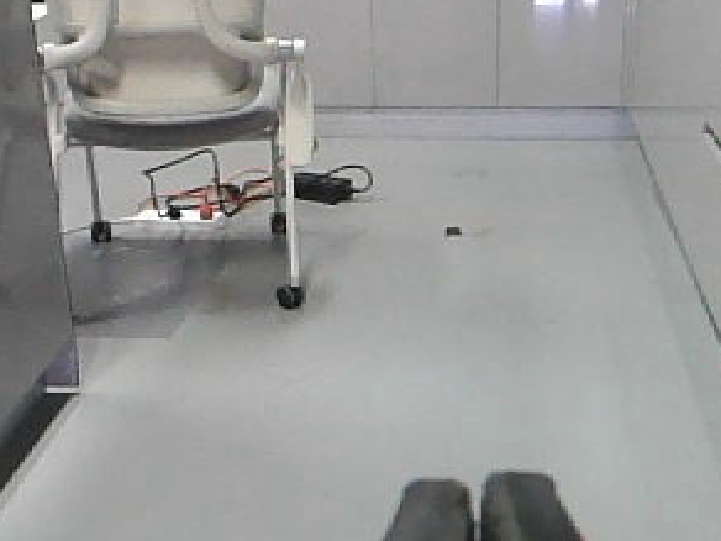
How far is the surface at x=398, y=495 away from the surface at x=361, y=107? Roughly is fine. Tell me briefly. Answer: Somewhere around 7 ft.
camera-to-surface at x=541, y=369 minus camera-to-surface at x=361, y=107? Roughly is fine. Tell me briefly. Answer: -5 ft, approximately.
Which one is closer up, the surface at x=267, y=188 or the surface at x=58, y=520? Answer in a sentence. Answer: The surface at x=58, y=520 is in front.
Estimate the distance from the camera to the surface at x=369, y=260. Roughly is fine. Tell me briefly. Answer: Maybe 10 ft.
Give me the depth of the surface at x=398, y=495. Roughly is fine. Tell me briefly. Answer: Estimated at 6 ft.
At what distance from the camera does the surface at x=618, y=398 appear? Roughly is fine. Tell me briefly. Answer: About 7 ft from the camera.
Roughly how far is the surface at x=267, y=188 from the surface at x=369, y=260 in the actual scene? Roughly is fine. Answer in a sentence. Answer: The distance is about 2 ft.
